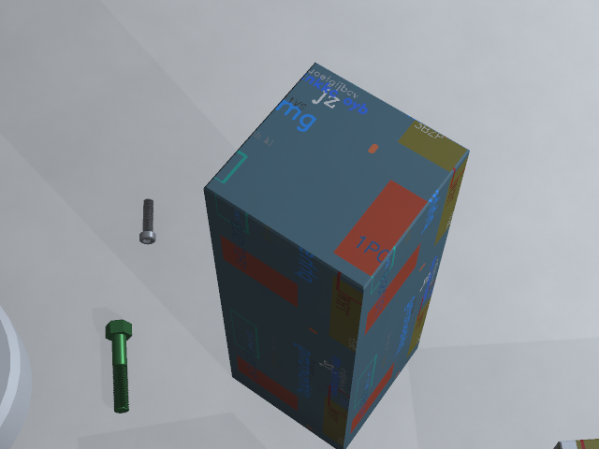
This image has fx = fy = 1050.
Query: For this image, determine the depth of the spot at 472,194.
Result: 61.6 cm
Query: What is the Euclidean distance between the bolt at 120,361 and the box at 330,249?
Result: 21.8 cm
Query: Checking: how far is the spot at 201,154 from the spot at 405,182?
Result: 26.1 cm
